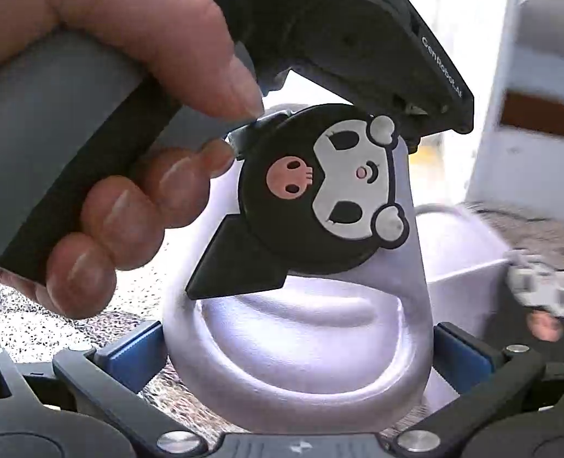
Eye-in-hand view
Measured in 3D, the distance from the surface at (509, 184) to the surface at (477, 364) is 256 millimetres.
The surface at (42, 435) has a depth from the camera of 52 millimetres.
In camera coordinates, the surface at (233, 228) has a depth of 128 millimetres.
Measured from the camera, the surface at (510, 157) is 282 millimetres away.
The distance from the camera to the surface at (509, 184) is 296 millimetres.
